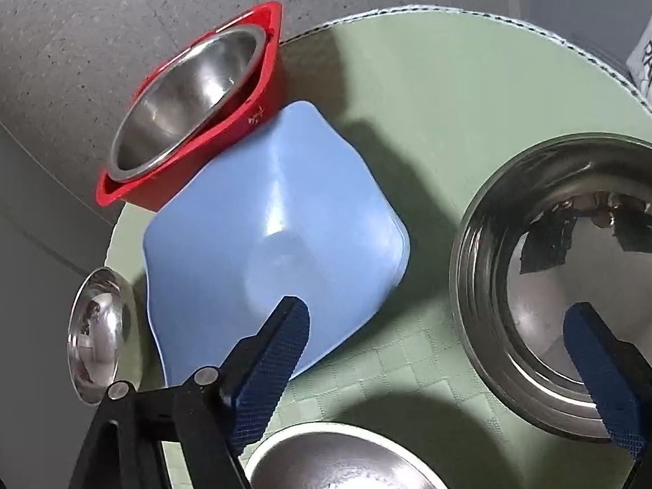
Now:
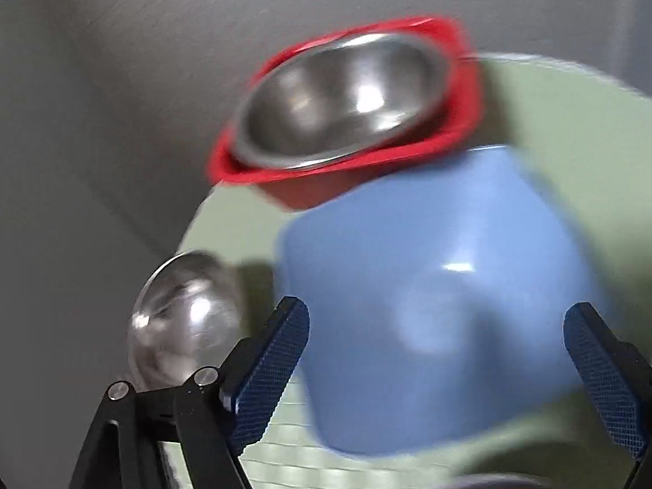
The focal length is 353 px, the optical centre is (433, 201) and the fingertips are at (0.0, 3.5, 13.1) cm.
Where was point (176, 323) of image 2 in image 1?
[97, 336]
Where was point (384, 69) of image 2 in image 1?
[221, 65]
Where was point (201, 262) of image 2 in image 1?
[103, 278]
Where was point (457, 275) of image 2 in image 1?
[289, 236]
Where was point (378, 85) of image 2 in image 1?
[218, 80]
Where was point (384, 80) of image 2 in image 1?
[222, 74]
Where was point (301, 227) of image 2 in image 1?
[154, 228]
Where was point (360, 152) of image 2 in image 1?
[180, 146]
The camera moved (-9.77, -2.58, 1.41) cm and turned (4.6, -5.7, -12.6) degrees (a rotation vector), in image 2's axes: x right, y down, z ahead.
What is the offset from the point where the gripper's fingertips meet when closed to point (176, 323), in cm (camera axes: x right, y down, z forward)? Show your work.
Match in image 1: (97, 336)
Lens distortion: too large to triangulate
Depth by eye ~ 22.4 cm
Right of the camera ~ -21.5 cm
Down from the camera ~ 10.2 cm
From the fingertips = (right, down, depth) - fingertips = (-21.5, 10.2, 22.4) - (0.0, 3.5, 13.1) = (-21.5, 6.7, 9.3) cm
Would the fingertips close on that exact spot? no
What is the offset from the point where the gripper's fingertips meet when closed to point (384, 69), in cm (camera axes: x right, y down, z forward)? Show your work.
Match in image 1: (221, 65)
Lens distortion: too large to triangulate
Depth by eye ~ 33.4 cm
Right of the camera ~ -5.0 cm
Down from the camera ~ -13.2 cm
From the fingertips = (right, down, depth) - fingertips = (-5.0, -13.2, 33.4) - (0.0, 3.5, 13.1) = (-5.0, -16.7, 20.3) cm
Would the fingertips close on that exact spot? no
